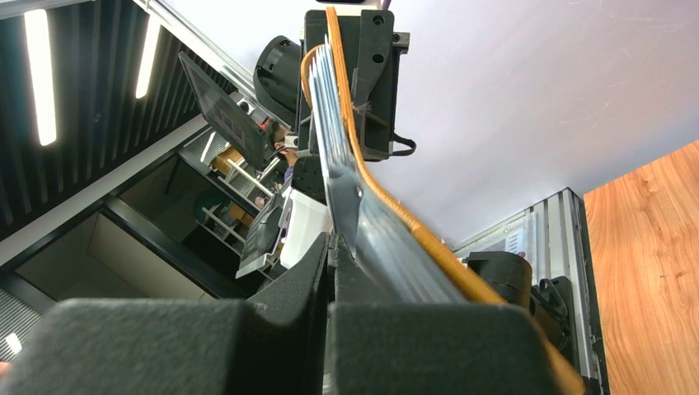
Prompt: I want to know how far point (x=226, y=192) is from the camera.
Response: 4.28 metres.

Prompt: How much more remote from the camera is point (x=204, y=128) than point (x=47, y=51)?
Response: 2.26 metres.

Prompt: Is point (x=188, y=219) set back farther from the camera than point (x=186, y=337)? (Y/N)
Response: Y.

Prompt: Which object has the greater depth, point (x=72, y=102) or point (x=583, y=24)?
Response: Point (x=72, y=102).

Prompt: Estimate the distance that separates point (x=72, y=102) and point (x=188, y=219).
Response: 1.86 metres.

Prompt: Using depth, how far is point (x=226, y=192) from point (x=186, y=337)?
Response: 4.48 metres.

